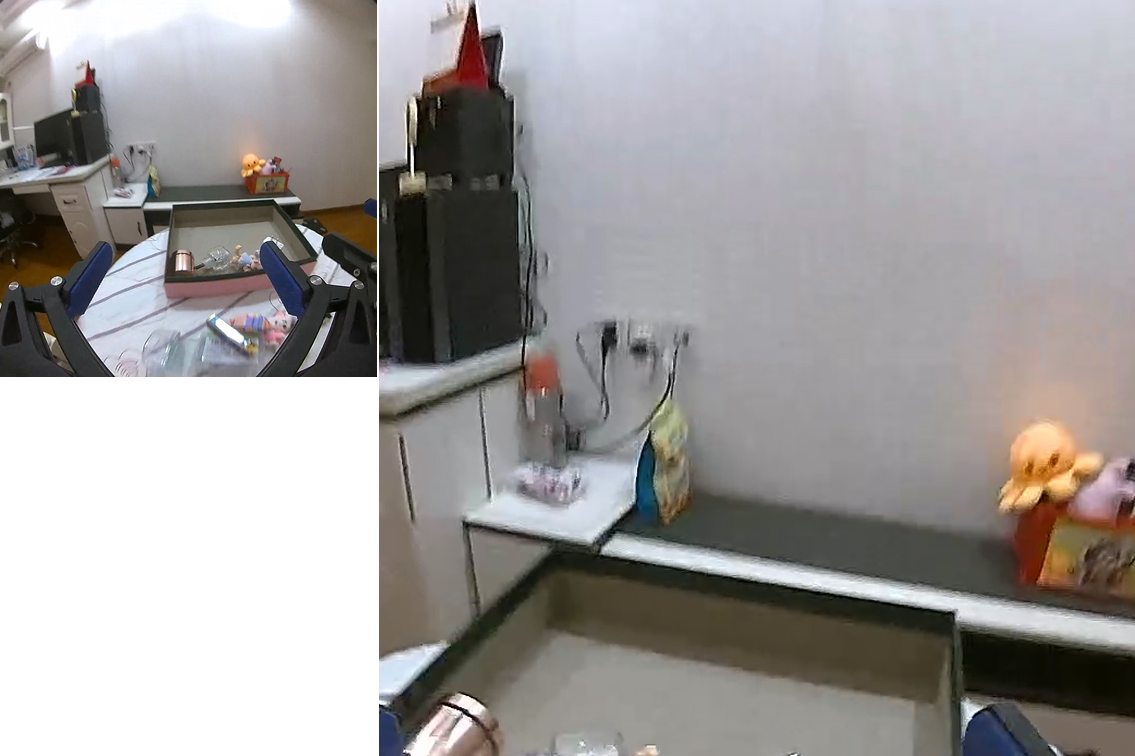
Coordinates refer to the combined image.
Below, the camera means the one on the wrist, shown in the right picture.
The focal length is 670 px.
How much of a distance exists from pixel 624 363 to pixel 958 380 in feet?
2.345

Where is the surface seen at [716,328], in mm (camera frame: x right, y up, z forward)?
(-82, 105, 1424)

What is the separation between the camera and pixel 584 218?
144.6 centimetres

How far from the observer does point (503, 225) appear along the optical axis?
1.356m

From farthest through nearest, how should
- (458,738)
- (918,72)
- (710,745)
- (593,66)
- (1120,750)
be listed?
1. (593,66)
2. (918,72)
3. (1120,750)
4. (710,745)
5. (458,738)

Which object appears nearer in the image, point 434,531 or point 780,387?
point 434,531

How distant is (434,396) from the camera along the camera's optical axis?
112.7cm

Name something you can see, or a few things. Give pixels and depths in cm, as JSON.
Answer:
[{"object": "copper cup", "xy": [457, 737], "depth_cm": 26.4}]

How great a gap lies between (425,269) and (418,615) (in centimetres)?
67.9

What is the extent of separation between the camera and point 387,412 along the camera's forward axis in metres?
1.038

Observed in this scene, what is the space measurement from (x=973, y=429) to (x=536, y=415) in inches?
36.78

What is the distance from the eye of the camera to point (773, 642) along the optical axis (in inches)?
16.13

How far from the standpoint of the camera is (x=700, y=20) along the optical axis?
1.306 metres

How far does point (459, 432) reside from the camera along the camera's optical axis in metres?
1.207

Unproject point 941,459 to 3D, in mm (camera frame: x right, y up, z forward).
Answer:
(386, -157, 1362)

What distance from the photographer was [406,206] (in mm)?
1172

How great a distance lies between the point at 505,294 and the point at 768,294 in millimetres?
562

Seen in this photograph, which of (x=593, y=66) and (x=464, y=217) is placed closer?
(x=464, y=217)
